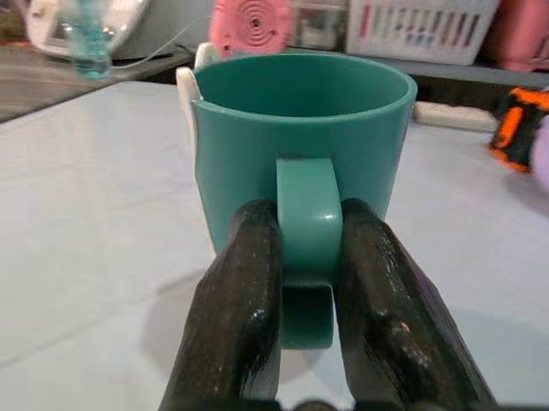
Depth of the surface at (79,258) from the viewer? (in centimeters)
22.9 cm
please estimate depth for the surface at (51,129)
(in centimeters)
42.6 cm
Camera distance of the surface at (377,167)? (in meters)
0.109 m
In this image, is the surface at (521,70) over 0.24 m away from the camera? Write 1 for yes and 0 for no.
1
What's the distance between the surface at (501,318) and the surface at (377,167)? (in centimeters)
17.1 cm
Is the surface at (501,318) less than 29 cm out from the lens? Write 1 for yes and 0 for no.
1
